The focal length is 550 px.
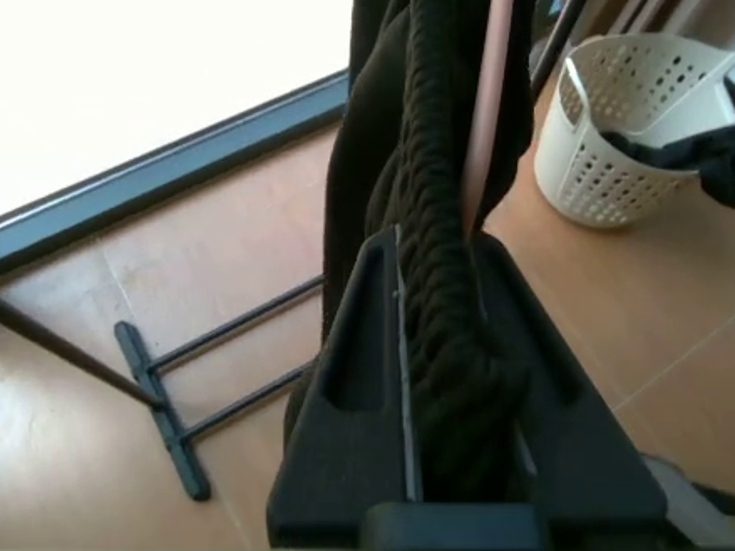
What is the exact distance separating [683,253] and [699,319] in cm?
17.0

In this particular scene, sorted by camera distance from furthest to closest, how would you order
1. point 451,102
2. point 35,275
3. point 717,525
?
point 35,275 > point 717,525 > point 451,102

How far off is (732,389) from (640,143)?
0.622 metres

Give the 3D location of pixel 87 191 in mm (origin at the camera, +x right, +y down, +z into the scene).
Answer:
(-594, -179, 1177)

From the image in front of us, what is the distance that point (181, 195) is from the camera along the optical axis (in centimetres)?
125.0

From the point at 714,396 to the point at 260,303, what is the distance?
1032 millimetres

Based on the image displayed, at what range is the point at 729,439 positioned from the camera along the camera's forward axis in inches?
45.24

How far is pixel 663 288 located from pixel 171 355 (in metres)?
1.126

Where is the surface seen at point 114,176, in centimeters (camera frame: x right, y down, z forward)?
(-54.7, -21.5, 119.8)

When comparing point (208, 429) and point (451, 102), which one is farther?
point (208, 429)

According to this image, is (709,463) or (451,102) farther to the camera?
(709,463)

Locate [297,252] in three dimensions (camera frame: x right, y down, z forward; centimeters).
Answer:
(-15.5, -5.3, 122.7)

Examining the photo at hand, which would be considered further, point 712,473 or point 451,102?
point 712,473

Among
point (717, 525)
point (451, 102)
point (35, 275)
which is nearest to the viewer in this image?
point (451, 102)

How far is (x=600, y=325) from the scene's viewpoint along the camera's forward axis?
4.020 ft

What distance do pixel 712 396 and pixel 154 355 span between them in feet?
3.981

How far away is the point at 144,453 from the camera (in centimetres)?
105.5

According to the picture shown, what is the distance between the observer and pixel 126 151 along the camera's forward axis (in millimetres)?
1260

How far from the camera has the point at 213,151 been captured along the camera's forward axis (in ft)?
4.091

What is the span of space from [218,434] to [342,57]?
0.981 m

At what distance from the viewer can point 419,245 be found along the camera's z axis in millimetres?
96

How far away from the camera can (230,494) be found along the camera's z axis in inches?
40.90

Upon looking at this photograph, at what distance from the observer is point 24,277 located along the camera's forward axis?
1152 millimetres
